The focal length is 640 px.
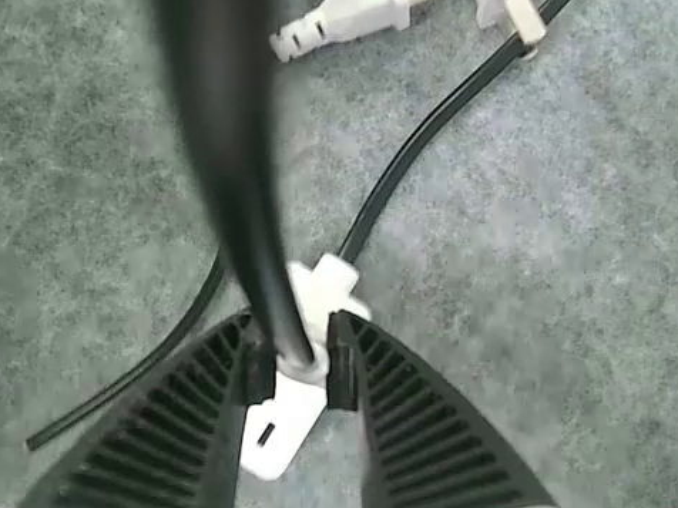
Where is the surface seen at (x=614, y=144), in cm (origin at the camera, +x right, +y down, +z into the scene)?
(8.0, -3.2, 18.6)

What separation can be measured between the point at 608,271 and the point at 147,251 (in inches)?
5.17

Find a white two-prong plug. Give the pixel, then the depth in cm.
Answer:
[279, 420], 15.6 cm

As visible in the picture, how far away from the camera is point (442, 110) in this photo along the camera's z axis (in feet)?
0.590

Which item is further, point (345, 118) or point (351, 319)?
point (345, 118)

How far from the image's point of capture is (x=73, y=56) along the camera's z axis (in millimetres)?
175

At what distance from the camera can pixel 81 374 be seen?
0.177 metres

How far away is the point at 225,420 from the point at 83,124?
0.112 meters

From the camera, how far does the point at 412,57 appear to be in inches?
7.14

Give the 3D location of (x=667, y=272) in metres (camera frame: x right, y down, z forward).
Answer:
(0.096, 0.005, 0.187)

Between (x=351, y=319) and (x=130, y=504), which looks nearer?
(x=130, y=504)

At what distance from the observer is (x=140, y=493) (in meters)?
0.083

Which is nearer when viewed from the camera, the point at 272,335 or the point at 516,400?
the point at 272,335

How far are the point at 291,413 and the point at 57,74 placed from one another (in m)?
0.111

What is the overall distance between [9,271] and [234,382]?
10.2 cm

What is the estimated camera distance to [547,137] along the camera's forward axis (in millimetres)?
184

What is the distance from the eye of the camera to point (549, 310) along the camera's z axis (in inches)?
7.28

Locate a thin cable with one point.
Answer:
(489, 69)

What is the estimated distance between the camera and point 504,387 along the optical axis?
18.5 centimetres
